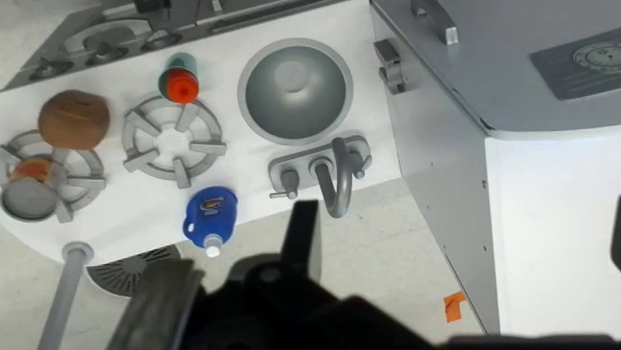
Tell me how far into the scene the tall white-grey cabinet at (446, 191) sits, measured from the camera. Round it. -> 22 inches.
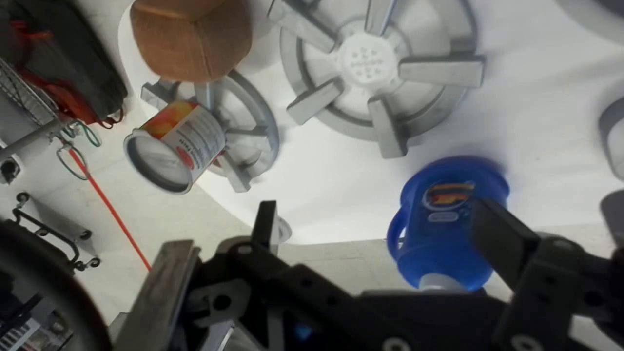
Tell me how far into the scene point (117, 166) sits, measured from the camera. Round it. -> 57 inches.
